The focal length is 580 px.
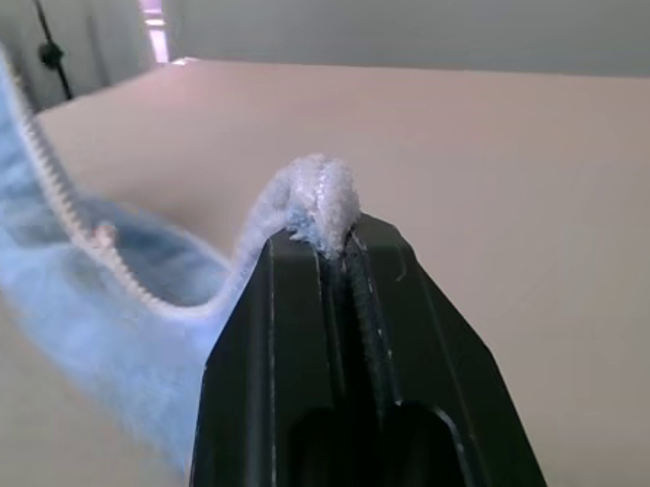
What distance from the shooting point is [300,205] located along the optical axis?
9.0 cm

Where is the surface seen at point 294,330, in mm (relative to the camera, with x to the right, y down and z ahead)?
(-3, 10, 66)

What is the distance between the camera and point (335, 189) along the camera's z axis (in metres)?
0.090

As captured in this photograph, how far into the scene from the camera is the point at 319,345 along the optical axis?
0.211 feet

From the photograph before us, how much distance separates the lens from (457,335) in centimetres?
6.9

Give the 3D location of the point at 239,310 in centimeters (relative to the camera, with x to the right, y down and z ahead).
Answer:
(-1.1, 0.8, 7.3)

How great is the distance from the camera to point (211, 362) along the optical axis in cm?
6.8

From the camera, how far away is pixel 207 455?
5.9 cm

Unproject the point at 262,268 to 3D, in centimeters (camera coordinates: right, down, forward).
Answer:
(-0.8, 0.3, 7.6)

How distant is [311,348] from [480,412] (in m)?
0.019

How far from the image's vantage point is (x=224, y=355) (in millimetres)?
68

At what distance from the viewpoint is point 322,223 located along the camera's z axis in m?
0.086

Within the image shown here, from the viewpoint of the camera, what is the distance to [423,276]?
75 mm
